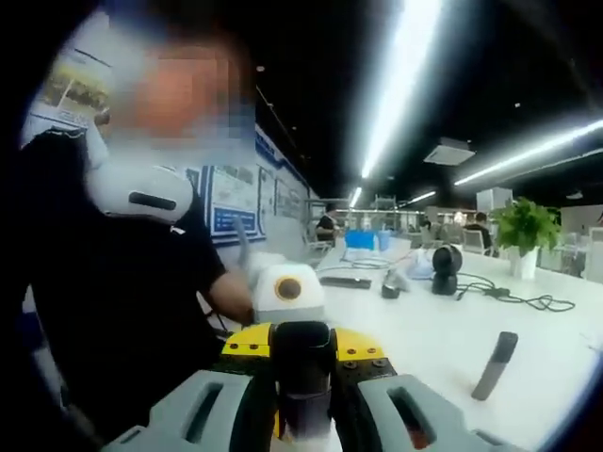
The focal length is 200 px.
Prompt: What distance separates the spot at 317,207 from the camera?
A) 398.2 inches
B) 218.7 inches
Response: B) 218.7 inches

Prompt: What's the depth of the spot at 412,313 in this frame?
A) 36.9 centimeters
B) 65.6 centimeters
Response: A) 36.9 centimeters

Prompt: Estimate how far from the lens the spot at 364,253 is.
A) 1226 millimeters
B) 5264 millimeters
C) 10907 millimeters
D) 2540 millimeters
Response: A) 1226 millimeters

